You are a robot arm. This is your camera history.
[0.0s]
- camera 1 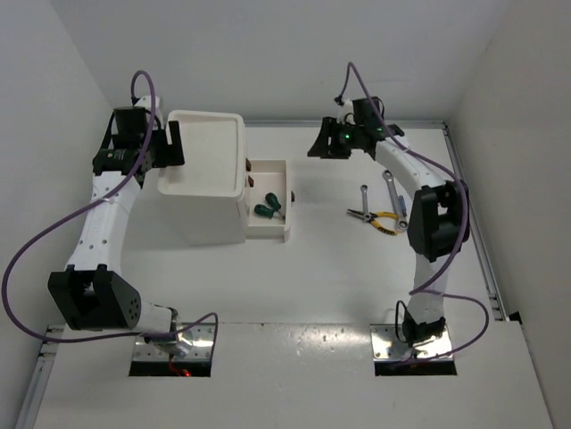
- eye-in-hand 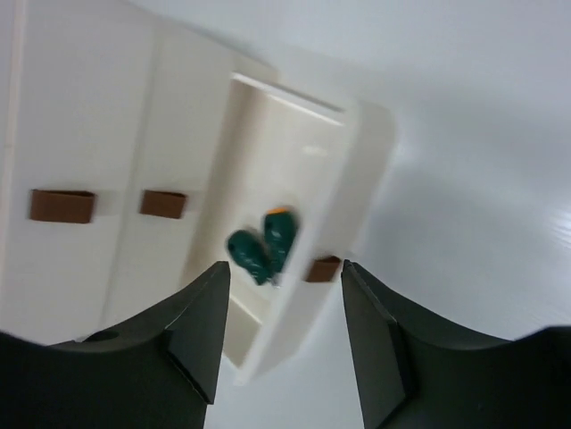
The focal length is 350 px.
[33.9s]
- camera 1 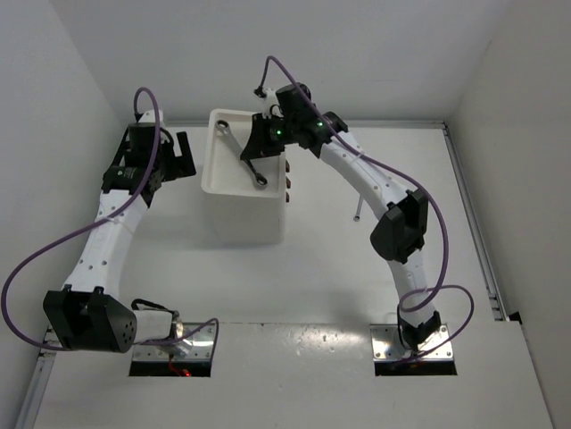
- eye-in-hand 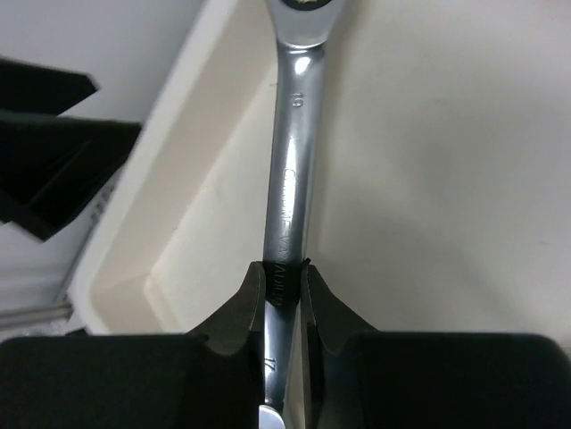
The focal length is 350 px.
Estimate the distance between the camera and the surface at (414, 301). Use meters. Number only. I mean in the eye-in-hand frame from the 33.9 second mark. 0.131
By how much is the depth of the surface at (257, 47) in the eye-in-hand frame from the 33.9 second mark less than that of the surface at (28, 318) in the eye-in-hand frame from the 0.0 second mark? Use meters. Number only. 0.080
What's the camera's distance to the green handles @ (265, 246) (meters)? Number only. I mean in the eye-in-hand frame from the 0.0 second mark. 0.372
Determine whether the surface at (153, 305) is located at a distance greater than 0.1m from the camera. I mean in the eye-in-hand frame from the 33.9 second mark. yes
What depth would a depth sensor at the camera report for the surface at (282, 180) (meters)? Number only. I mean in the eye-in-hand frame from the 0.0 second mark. 0.365
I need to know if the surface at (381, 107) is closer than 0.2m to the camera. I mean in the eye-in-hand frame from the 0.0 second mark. no
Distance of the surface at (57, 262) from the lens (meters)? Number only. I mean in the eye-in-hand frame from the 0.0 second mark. 0.242
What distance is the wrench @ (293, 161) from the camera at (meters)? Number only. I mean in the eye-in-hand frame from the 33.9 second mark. 0.121
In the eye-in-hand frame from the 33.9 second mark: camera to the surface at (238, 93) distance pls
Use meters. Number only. 0.176
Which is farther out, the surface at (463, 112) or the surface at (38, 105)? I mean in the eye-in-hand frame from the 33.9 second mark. surface at (38, 105)
